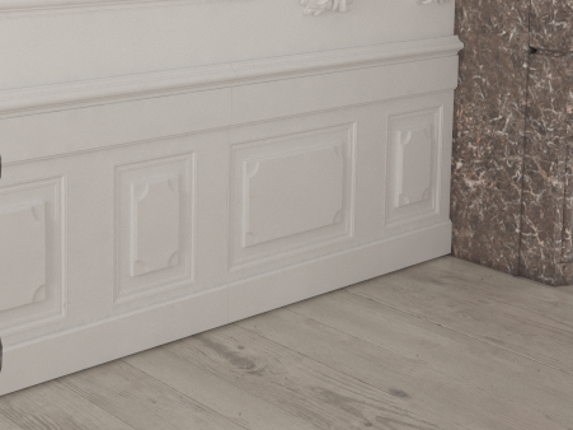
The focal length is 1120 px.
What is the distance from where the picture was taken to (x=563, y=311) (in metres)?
3.81

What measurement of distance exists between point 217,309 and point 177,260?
24cm

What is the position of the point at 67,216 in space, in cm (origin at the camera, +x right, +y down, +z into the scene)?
(-59, 1, 303)

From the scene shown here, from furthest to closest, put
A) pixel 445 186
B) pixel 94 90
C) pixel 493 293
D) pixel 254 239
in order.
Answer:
pixel 445 186 → pixel 493 293 → pixel 254 239 → pixel 94 90

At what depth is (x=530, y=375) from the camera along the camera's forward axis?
331cm

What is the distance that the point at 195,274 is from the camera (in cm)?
342

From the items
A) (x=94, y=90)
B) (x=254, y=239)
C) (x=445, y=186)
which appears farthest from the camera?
(x=445, y=186)

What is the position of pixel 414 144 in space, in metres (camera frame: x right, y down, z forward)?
(0.45, -0.25, 4.02)

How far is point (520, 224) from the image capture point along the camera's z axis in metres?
4.07

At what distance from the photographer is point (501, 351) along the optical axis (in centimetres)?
347

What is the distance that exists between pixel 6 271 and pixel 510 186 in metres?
1.90

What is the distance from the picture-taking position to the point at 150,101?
3128 millimetres

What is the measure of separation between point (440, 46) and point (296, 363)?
1306mm

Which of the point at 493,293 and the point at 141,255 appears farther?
the point at 493,293

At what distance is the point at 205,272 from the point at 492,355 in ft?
2.82

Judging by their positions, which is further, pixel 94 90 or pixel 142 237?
pixel 142 237

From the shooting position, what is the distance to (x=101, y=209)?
3.11 metres

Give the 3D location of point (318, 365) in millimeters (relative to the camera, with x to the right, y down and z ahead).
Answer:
(83, 415, 3305)

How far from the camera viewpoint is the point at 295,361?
332 centimetres

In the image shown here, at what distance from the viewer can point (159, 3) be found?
3093 mm

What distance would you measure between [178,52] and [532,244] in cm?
153

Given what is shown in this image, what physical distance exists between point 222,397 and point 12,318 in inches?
23.3

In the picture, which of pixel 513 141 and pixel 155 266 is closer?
pixel 155 266
